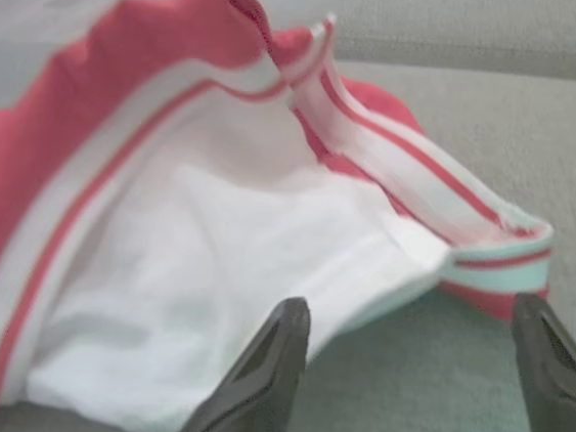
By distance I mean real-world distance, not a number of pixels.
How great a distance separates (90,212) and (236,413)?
0.324 ft

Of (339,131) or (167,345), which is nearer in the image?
(167,345)

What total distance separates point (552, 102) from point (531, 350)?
24.2 cm

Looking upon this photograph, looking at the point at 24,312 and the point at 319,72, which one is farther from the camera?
the point at 319,72

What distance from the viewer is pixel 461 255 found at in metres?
0.139

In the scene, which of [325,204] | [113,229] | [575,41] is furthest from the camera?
[575,41]

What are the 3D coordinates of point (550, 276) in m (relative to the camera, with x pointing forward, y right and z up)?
(0.166, 0.094, -0.021)

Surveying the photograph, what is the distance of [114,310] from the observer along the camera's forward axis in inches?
5.95

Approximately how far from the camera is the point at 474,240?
0.147 m

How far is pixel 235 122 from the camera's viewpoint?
0.172m

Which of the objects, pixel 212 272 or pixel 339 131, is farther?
pixel 339 131

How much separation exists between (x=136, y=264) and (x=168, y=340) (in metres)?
0.026

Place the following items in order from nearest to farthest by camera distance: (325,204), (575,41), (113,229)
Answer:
(325,204) → (113,229) → (575,41)

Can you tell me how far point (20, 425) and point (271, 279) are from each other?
86 millimetres

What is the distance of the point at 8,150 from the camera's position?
162mm

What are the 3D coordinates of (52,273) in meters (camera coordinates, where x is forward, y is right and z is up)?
(0.153, -0.063, -0.016)

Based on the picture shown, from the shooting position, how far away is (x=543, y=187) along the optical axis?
0.207m

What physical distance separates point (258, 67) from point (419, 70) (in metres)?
0.195

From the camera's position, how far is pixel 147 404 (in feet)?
0.438

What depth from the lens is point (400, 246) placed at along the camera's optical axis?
129 mm

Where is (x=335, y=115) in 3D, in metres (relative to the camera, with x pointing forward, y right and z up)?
(0.177, 0.016, 0.034)

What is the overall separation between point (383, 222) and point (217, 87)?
70mm

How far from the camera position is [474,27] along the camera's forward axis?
0.468 meters
